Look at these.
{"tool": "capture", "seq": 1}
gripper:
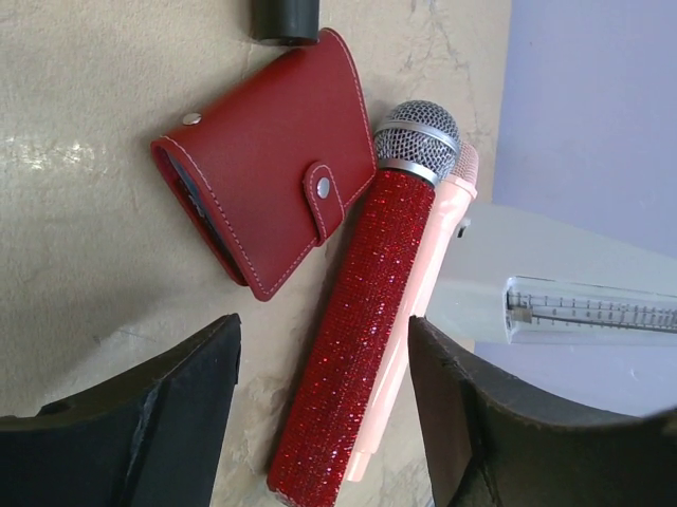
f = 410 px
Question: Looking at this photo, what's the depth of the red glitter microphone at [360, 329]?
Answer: 217 mm

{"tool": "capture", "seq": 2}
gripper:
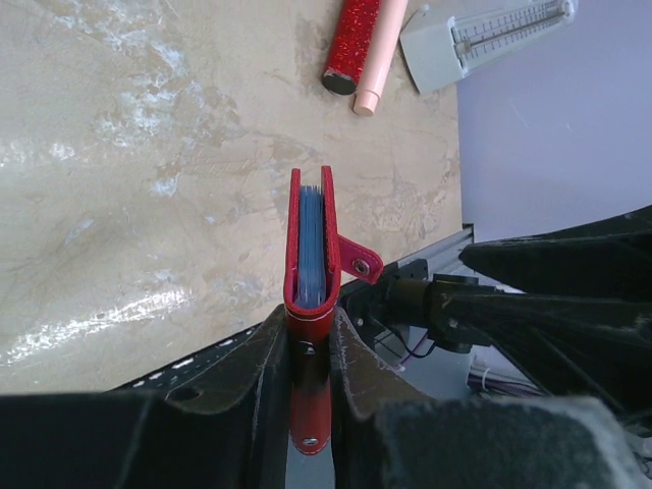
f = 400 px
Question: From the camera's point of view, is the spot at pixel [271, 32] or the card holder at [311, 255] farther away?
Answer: the spot at pixel [271, 32]

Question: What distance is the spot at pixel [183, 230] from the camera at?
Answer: 323 mm

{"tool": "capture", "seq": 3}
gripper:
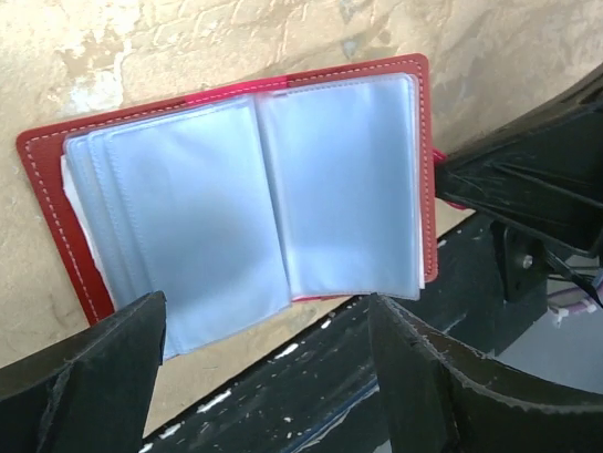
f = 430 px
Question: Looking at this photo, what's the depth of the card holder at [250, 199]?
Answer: 173 mm

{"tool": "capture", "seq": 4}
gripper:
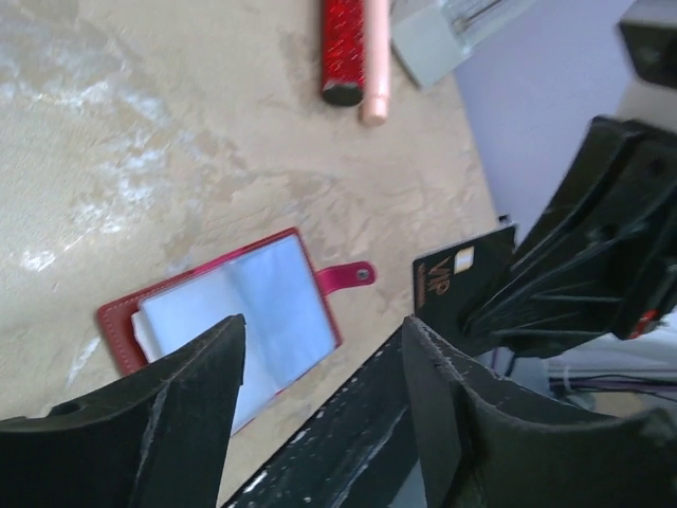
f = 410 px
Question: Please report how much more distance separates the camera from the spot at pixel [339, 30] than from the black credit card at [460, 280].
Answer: 175 mm

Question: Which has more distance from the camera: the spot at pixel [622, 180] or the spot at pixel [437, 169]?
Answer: the spot at pixel [437, 169]

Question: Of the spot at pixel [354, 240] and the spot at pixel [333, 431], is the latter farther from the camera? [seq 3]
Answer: yes

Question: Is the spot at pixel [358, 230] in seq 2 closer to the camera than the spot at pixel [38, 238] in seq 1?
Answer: no

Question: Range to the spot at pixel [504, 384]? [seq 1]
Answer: 86 mm

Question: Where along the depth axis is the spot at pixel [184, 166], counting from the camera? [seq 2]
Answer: 320 mm

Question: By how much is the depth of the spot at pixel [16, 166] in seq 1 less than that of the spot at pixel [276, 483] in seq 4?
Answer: 160 mm

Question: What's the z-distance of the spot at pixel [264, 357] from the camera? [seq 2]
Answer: 95 mm

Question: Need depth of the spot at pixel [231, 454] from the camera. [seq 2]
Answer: 64 mm

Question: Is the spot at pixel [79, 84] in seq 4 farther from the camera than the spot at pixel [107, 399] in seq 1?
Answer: yes

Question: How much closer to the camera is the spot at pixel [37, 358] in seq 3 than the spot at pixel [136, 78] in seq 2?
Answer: 199 mm

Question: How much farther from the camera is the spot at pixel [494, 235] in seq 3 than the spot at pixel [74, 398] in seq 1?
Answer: 212 mm

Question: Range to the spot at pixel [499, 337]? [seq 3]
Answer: 323 mm

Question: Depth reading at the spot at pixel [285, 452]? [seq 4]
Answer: 283 mm

